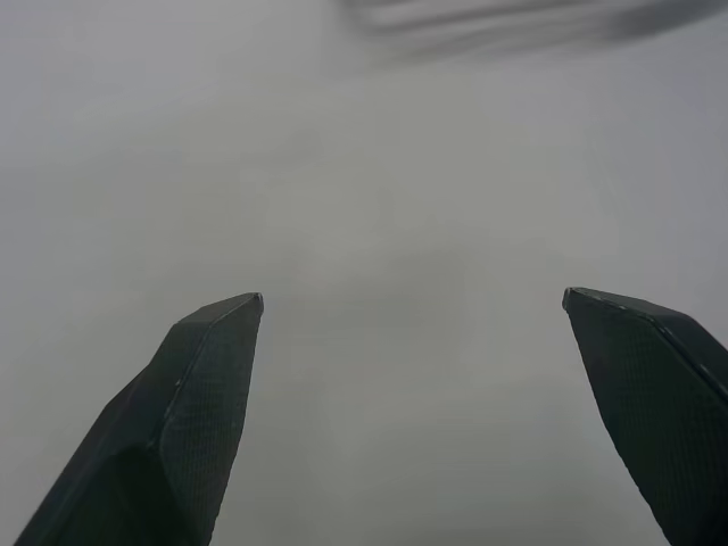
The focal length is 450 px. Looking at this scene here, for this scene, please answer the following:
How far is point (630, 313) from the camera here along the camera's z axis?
0.077 m

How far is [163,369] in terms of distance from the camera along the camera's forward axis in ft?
0.212

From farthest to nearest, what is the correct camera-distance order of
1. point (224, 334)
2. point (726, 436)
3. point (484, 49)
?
point (484, 49)
point (224, 334)
point (726, 436)

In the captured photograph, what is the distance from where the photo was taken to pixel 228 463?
0.076 meters

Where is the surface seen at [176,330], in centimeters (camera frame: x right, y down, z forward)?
(-3.0, 0.9, 7.2)

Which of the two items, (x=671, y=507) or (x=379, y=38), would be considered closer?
(x=671, y=507)

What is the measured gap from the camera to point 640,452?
0.073 meters

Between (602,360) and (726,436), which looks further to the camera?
(602,360)

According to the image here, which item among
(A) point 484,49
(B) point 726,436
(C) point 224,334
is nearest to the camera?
(B) point 726,436

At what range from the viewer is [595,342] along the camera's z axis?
0.287ft

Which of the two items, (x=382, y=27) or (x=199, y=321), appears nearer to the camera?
(x=199, y=321)

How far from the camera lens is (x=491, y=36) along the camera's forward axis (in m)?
0.169

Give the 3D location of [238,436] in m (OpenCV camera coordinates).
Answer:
(-0.023, 0.030, 0.082)

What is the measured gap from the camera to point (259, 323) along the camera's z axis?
107 mm

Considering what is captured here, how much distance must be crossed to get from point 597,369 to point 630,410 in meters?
0.012

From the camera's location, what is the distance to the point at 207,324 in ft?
0.239

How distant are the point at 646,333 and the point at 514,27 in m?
0.141

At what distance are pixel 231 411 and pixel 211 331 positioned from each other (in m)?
0.016

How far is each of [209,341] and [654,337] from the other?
0.070m

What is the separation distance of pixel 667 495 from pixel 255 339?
78 millimetres

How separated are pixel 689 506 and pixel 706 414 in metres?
0.015

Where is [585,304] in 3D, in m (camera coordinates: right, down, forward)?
(0.045, 0.006, 0.091)

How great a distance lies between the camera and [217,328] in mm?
75
